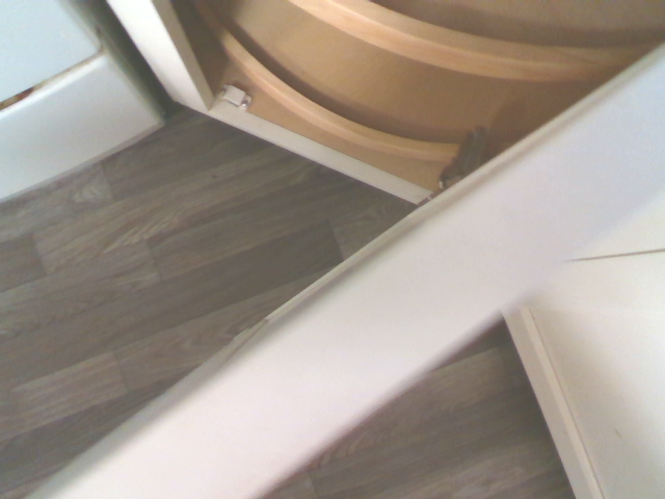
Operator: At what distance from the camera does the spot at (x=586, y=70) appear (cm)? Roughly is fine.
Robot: 48 centimeters
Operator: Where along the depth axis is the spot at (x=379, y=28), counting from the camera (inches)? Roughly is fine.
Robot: 18 inches
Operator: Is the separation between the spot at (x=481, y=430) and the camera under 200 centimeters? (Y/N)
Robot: Y
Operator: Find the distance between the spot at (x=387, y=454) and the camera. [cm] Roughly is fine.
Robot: 90 centimeters
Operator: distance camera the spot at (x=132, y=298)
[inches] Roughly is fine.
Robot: 35 inches
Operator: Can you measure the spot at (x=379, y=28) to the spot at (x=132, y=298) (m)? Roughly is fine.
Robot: 0.58 meters
